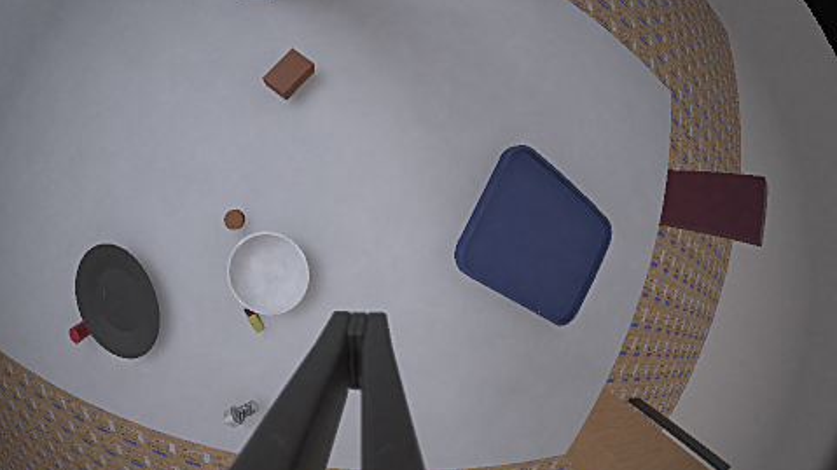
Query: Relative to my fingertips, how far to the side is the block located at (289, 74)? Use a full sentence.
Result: The horizontal offset in the image from the tool tip to the block located at (289, 74) is 10.9 centimeters left.
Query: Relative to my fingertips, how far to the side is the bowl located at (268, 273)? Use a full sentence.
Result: The horizontal offset in the image from the tool tip to the bowl located at (268, 273) is 14.6 centimeters left.
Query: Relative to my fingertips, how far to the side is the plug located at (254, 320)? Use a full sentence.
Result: The horizontal offset in the image from the tool tip to the plug located at (254, 320) is 17.0 centimeters left.
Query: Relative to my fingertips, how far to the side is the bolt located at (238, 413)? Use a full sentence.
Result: The horizontal offset in the image from the tool tip to the bolt located at (238, 413) is 21.7 centimeters left.
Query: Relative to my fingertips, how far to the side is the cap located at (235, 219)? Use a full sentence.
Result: The horizontal offset in the image from the tool tip to the cap located at (235, 219) is 18.0 centimeters left.
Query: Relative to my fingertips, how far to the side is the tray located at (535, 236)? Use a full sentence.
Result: The horizontal offset in the image from the tool tip to the tray located at (535, 236) is 23.0 centimeters right.
